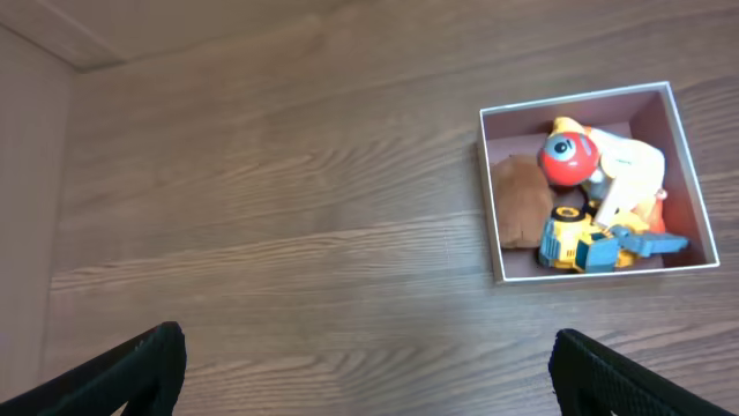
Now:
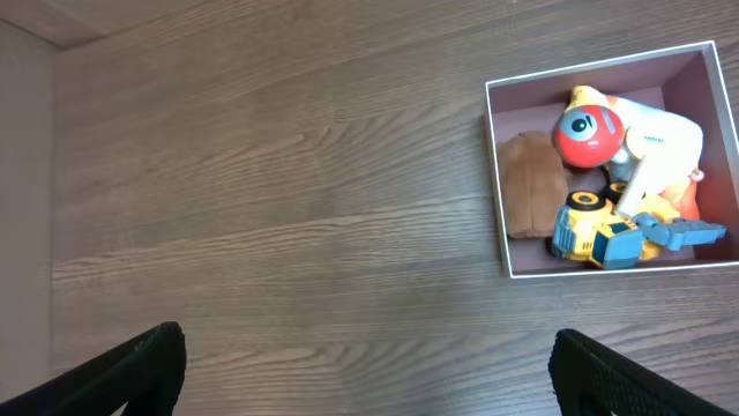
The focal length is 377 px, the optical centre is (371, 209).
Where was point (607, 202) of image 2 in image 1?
[587, 215]
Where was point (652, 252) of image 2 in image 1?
[627, 260]
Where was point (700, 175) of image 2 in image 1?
[664, 194]
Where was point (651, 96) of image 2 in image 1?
[621, 129]
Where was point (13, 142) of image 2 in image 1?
[28, 154]
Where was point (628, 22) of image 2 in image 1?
[599, 68]
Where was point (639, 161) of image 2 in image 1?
[612, 180]
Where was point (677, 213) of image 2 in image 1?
[646, 225]
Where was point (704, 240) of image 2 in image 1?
[670, 249]
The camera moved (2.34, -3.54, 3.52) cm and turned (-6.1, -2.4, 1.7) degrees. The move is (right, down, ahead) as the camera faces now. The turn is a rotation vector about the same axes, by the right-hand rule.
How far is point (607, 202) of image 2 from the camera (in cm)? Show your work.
In image 1: (587, 215)
Lens distortion: small
Without the rotation = (587, 215) rotated by (6.1, 2.4, -1.7) degrees = (609, 168)
Disparity in y = 168 - 202 = -34 px
Pixels from centre = 168 - 209 = -41 px
Depth = (focal length · move down - pixels from centre · move ahead) / disparity = (377 · (-3.54) - (-41) · 3.52) / (-34) = (-1334.58 - (-144.32)) / (-34) = -1190.26 / (-34) = 35.0 cm
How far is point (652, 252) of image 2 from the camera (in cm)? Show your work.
In image 1: (627, 260)
Lens distortion: small
Without the rotation = (627, 260) rotated by (6.1, 2.4, -1.7) degrees = (649, 212)
Disparity in y = 212 - 252 = -40 px
Pixels from centre = 212 - 209 = 3 px
Depth = (focal length · move down - pixels from centre · move ahead) / disparity = (377 · (-3.54) - 3 · 3.52) / (-40) = (-1334.58 - 10.56) / (-40) = -1345.14 / (-40) = 33.6 cm
